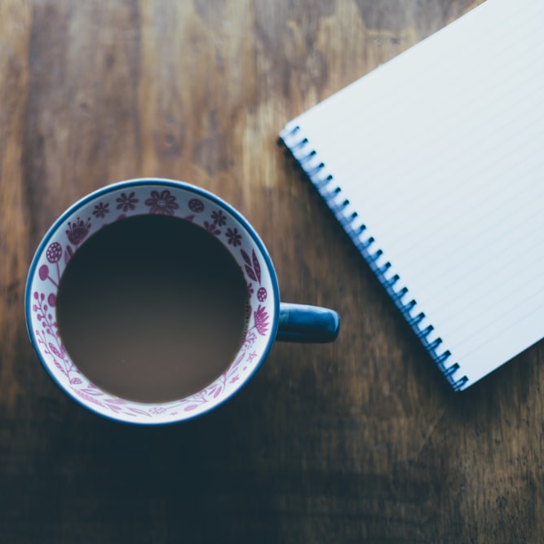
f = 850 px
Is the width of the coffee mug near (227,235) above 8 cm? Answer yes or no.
Yes.
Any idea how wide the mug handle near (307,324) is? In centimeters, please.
1.4 cm.
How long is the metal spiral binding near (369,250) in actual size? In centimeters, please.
13.6 cm.
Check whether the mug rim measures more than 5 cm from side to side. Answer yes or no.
Yes.
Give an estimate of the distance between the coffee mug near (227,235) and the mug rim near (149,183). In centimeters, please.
4.0 cm.
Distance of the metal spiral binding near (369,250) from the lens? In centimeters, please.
36.9 cm.
